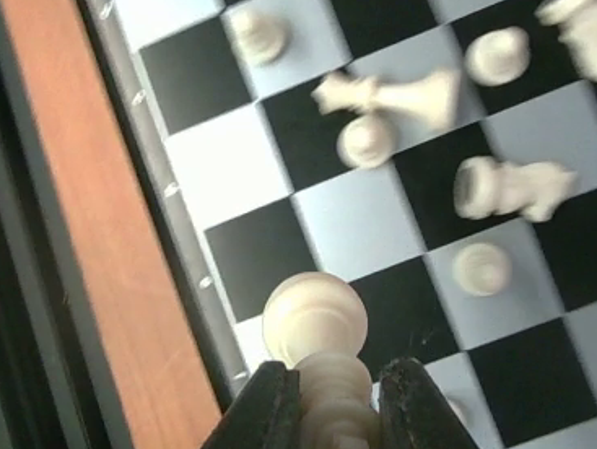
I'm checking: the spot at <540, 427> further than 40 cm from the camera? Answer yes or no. no
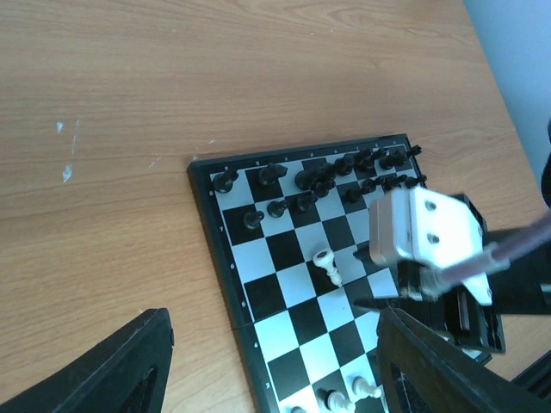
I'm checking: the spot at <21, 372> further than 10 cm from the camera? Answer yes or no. yes
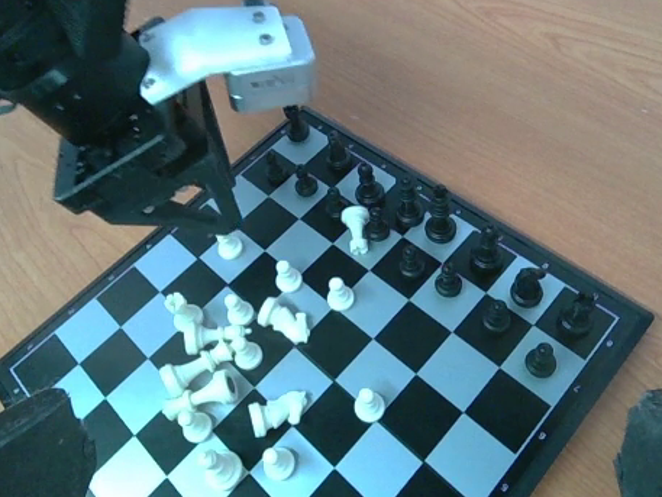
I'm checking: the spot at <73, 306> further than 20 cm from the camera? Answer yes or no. yes
